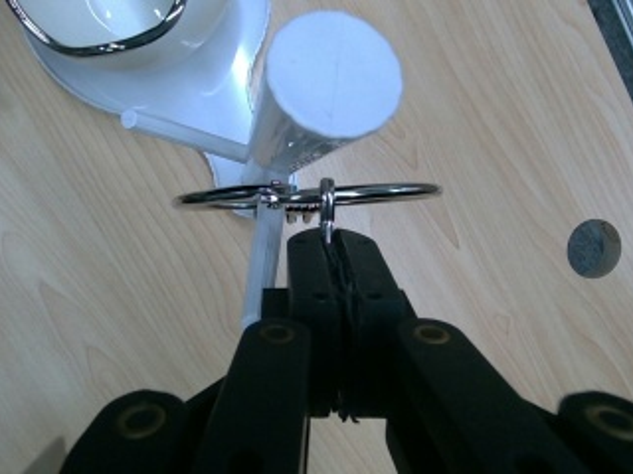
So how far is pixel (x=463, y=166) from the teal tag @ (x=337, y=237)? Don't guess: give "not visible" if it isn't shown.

not visible

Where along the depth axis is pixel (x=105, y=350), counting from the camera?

~30.1 centimeters

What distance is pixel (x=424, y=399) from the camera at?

~6.1 centimeters

